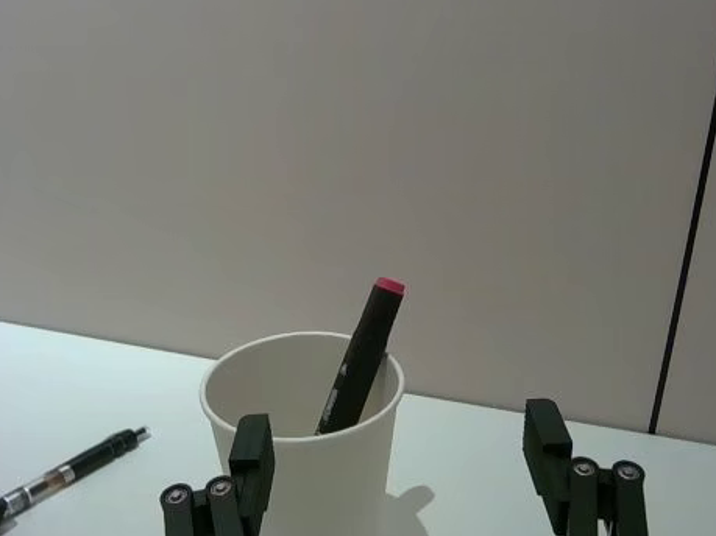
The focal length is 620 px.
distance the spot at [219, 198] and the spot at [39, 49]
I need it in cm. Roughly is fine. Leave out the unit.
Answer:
17
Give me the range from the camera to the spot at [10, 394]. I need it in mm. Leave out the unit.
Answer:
462
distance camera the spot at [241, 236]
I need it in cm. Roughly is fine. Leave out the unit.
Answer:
45
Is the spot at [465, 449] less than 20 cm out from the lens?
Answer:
no
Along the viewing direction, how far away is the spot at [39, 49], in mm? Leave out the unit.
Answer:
447
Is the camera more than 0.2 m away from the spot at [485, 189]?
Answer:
yes
